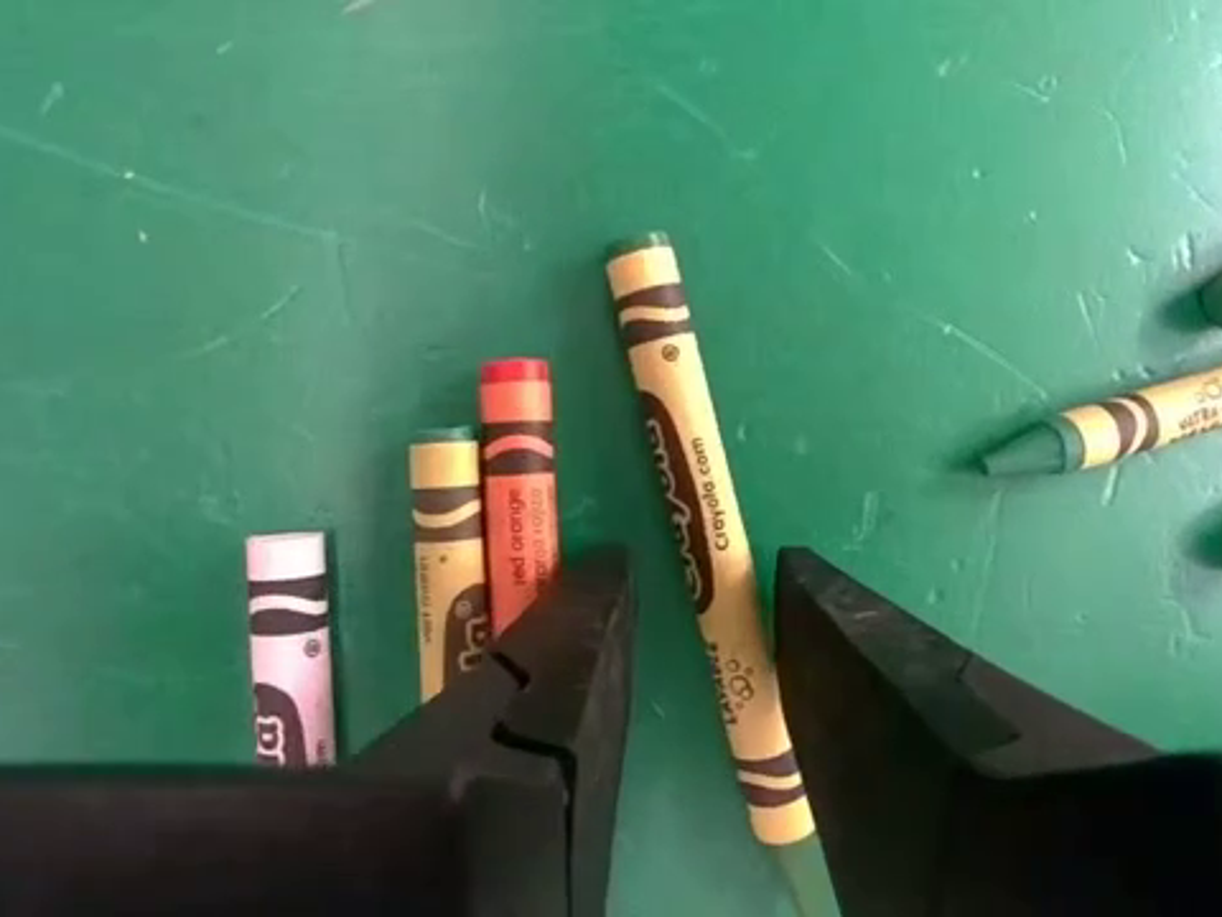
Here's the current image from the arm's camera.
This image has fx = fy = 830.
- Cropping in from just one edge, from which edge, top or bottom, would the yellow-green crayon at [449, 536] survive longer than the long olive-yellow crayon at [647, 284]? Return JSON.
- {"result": "top"}
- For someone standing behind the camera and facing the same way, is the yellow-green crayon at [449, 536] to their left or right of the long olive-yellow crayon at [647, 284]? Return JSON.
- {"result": "left"}
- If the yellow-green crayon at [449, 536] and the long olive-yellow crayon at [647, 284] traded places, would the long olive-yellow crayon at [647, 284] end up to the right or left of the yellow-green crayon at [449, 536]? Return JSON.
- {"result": "left"}
